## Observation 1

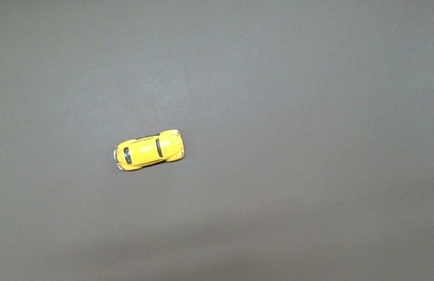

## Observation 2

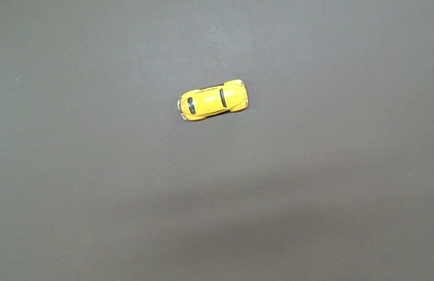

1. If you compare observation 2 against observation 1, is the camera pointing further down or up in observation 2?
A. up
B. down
B. down
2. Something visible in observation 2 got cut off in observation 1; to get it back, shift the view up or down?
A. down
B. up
A. down
